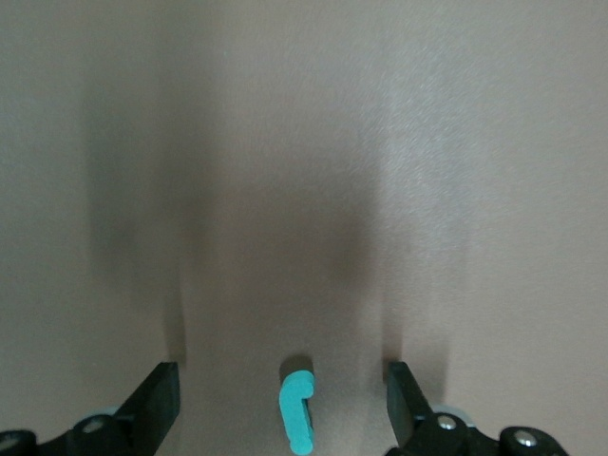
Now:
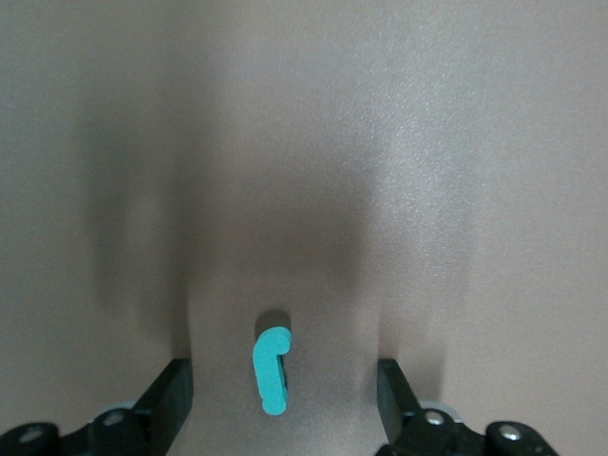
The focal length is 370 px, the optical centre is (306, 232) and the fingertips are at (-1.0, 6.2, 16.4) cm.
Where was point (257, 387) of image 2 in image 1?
[285, 429]
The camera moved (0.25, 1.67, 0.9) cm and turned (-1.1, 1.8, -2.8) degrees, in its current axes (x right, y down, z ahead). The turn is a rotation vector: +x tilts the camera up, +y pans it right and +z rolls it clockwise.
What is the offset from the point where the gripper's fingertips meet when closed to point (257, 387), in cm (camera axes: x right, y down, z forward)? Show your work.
Same point in image 1: (285, 429)
Lens distortion: small
Without the rotation = (285, 429) rotated by (1.1, -1.8, 2.8) degrees = (264, 419)
Shift in y = 419 - 387 = 32 px
Pixels from centre = 419 - 232 = 187 px
Depth = (focal length × move down - pixels from centre × move ahead) / shift = (370 × 1.67 - 187 × 0.9) / 32 = (617.9 - 168.3) / 32 = 449.6 / 32 = 14.1 cm
Right of the camera = (x - centre x) × depth / focal length = (257 - 306) × 14.1 / 370 = -1.9 cm
Down from the camera = (y - centre y) × depth / focal length = (387 - 232) × 14.1 / 370 = 5.9 cm
From the fingertips = (right, down, depth) - fingertips = (-1.9, 5.9, 14.1) - (-1.0, 6.2, 16.4) = (-0.9, -0.3, -2.3) cm
Between the fingers? yes
